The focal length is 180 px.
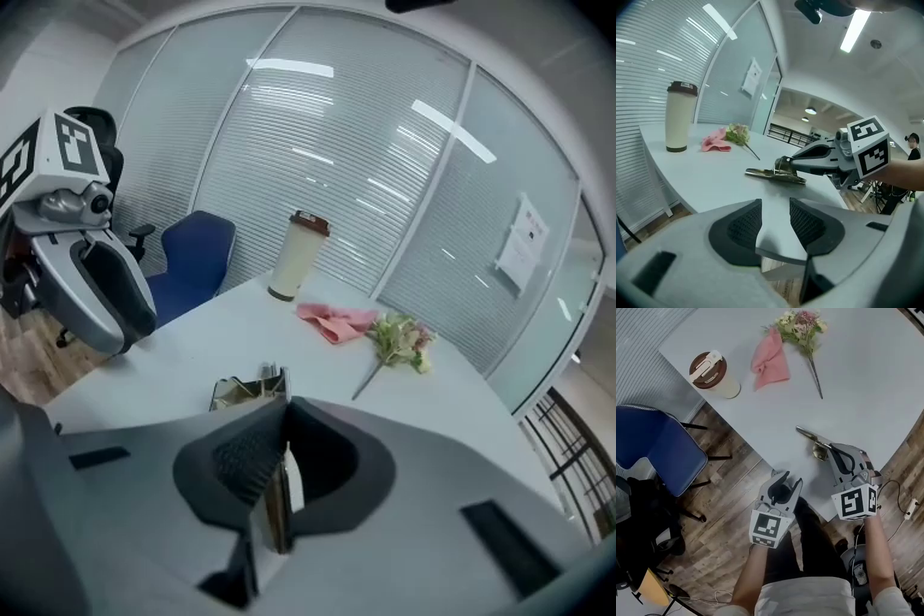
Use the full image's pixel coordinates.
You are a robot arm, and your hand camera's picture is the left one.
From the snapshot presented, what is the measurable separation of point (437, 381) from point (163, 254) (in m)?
1.50

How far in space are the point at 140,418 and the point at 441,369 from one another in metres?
0.66

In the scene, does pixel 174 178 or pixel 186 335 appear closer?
pixel 186 335

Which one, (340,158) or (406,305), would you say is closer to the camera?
(340,158)

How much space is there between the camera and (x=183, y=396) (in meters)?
0.13

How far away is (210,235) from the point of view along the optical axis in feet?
2.60

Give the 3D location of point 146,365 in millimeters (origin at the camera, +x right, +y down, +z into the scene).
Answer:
(-152, 56, 129)

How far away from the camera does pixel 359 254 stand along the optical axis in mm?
832

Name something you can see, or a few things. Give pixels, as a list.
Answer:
- thin metal strip (280, 510)
- blade (250, 390)

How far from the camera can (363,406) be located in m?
0.22

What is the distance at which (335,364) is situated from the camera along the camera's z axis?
28.0cm

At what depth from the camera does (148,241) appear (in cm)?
94.0

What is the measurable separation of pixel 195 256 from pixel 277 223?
0.45m

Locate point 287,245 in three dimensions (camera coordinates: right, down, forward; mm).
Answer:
(-42, -130, 360)

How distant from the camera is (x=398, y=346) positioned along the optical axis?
0.33 m

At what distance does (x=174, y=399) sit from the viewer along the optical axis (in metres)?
0.12

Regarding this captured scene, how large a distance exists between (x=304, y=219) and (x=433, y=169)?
2.703ft

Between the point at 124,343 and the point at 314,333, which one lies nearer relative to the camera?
the point at 124,343
